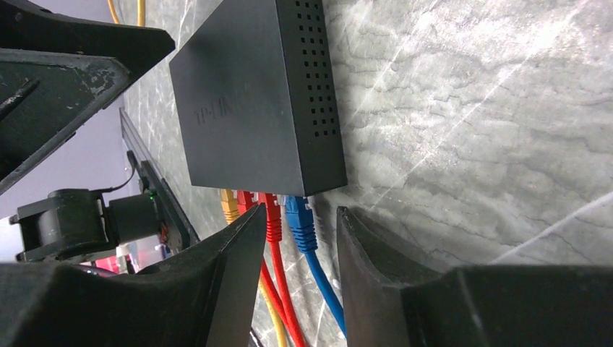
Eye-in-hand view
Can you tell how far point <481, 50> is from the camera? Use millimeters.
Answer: 92
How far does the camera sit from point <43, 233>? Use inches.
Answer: 13.8
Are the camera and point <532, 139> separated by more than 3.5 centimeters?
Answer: Yes.
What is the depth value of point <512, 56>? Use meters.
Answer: 0.086
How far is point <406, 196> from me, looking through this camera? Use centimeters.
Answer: 12.2
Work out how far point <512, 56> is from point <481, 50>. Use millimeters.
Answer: 9
